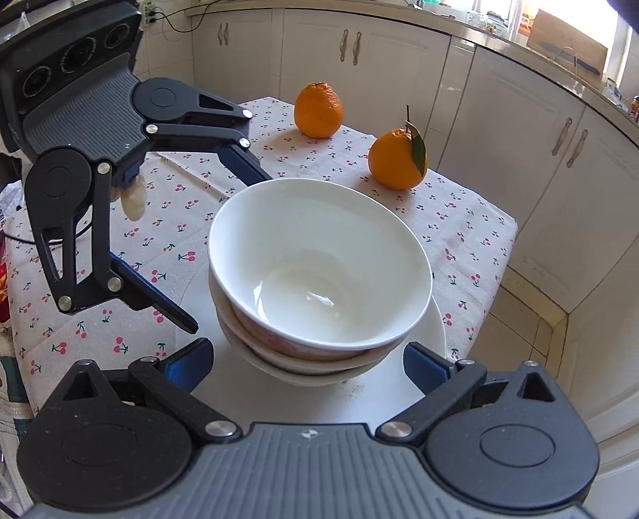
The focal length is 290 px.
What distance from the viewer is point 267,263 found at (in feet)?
0.51

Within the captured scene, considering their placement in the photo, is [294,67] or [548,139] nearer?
[548,139]

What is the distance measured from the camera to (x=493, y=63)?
0.60 metres

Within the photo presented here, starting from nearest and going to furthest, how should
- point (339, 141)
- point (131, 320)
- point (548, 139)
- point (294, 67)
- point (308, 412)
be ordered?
point (308, 412) → point (131, 320) → point (339, 141) → point (548, 139) → point (294, 67)

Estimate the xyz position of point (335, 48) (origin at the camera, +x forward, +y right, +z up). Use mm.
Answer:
(930, 104, 892)

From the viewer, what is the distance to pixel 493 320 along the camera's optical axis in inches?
36.57

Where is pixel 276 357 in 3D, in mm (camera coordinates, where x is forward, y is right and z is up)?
(112, -13, -32)

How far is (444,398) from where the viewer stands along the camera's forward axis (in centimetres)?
6.9

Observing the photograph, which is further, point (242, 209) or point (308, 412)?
point (308, 412)

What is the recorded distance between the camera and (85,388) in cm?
6.6

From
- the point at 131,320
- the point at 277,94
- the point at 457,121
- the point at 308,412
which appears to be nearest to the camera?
the point at 308,412

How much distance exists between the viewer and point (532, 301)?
947mm

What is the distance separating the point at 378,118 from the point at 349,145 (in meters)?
0.72

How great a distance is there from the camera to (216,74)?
1457 mm

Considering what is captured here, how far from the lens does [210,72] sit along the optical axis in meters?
1.48

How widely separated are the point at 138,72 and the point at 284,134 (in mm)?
1653

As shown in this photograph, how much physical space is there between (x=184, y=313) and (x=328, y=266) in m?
0.08

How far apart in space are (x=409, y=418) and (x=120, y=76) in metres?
0.23

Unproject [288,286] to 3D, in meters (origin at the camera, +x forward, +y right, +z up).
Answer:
(0.158, -0.011, -0.006)

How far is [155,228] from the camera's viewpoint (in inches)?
11.70

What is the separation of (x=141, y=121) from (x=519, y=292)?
1269 millimetres

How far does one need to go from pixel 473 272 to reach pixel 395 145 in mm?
179

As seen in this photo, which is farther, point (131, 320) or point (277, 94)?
point (277, 94)
